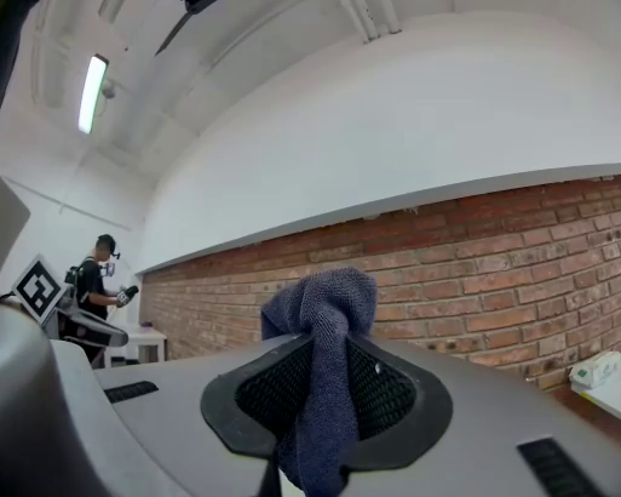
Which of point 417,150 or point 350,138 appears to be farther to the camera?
point 350,138

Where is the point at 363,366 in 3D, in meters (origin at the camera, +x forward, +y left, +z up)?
(0.082, -0.026, -0.060)

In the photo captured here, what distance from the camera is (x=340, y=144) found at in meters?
0.632

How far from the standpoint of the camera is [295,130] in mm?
803

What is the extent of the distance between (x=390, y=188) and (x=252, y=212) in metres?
0.599

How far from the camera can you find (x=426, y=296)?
494 millimetres

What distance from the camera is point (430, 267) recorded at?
1.673 feet

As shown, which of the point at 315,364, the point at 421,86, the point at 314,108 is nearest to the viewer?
the point at 315,364

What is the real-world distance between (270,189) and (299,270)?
1.244 ft

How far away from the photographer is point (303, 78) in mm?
964

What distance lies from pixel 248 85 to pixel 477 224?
2.154 metres

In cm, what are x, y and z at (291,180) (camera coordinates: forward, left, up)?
(72.9, 8.2, 28.2)

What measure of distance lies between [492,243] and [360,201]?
44.6 cm

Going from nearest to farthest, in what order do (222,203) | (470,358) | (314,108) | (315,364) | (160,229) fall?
(315,364)
(470,358)
(314,108)
(222,203)
(160,229)

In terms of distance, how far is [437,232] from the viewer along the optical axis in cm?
52.1

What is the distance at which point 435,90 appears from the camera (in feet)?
1.510

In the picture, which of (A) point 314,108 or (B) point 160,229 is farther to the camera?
(B) point 160,229

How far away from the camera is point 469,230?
1.521 feet

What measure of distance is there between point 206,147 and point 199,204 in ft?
2.562

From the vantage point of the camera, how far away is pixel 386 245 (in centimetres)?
60.8

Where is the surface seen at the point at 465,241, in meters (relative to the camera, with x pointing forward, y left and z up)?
(0.464, -0.486, 0.020)

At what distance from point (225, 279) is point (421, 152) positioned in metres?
1.145

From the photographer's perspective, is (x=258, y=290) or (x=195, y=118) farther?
(x=195, y=118)
